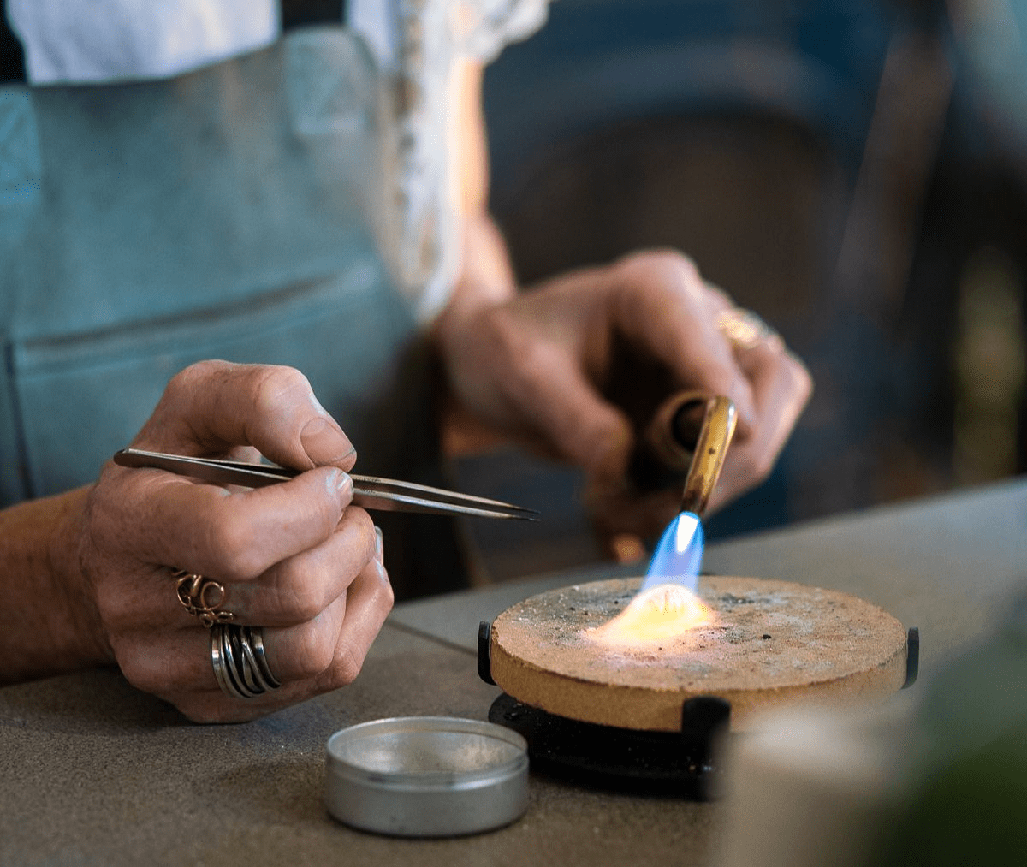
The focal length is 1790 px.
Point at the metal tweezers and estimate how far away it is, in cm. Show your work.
Location: (360, 486)
Opposite edges: (114, 455), (536, 517)
Span in pixels = √((536 − 114)² + (517 − 455)²) = 427 px
True span ≈ 12.4 cm
Depth = focal length × true span ÷ span in pixels = 1790 × 12.4 ÷ 427 = 52.0 cm
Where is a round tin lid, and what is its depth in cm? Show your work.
Location: (425, 775)
Opposite edges: (327, 775), (525, 775)
Span in pixels = 525 − 327 = 198 px
True span ≈ 5.0 cm
Depth = focal length × true span ÷ span in pixels = 1790 × 5.0 ÷ 198 = 45.2 cm
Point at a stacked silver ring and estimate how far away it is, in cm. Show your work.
Location: (240, 661)
Opposite edges: (222, 624), (258, 694)
Span in pixels = √((258 − 222)² + (694 − 624)²) = 79 px
True span ≈ 2.3 cm
Depth = focal length × true span ÷ span in pixels = 1790 × 2.3 ÷ 79 = 52.1 cm
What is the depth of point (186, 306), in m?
0.789
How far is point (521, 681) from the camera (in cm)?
48.6
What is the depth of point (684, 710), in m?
0.460
